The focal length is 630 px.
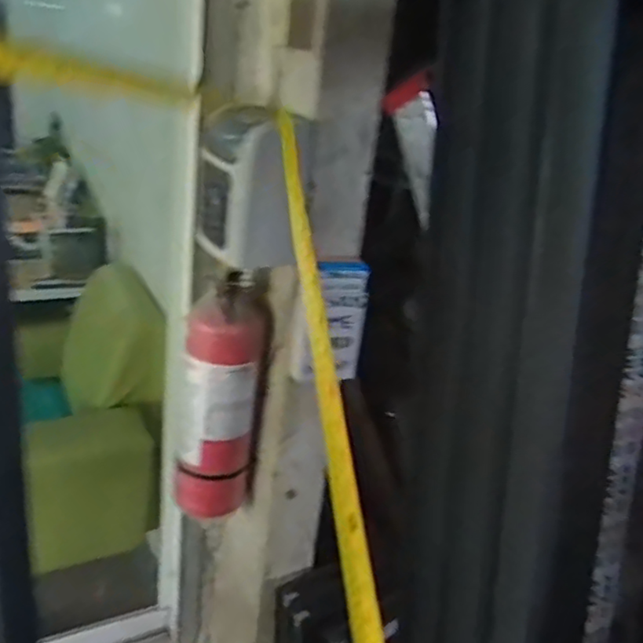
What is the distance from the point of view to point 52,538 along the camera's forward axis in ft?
5.849

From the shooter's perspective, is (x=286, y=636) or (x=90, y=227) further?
(x=90, y=227)

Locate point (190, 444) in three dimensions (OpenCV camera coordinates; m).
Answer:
(-0.234, 0.220, 1.113)

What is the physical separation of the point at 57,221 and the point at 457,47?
2.296m

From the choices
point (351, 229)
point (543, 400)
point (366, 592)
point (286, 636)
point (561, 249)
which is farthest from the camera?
point (286, 636)

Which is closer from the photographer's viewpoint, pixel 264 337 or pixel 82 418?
pixel 264 337

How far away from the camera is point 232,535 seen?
134.4 centimetres

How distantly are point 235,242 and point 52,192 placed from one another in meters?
2.031

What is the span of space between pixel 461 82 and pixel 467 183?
10.2 cm

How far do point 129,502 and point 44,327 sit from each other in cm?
73.2

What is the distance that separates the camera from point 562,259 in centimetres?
60.1

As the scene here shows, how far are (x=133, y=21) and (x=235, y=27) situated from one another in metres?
1.241

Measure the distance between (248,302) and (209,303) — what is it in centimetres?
6.6

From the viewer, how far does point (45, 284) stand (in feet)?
6.932

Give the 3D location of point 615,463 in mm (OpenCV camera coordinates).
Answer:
(454, 219, 965)

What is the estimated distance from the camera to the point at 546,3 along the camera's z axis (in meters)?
0.548

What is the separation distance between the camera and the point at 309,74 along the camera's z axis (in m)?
0.921

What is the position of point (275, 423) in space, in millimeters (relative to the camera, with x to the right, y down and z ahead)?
(-82, 183, 1120)

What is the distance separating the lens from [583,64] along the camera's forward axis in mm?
541

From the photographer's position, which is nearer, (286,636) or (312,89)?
(312,89)

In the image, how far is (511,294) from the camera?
2.113 feet

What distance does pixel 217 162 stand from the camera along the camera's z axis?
0.914 m

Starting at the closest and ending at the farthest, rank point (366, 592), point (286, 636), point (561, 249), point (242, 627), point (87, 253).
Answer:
point (366, 592) → point (561, 249) → point (286, 636) → point (242, 627) → point (87, 253)
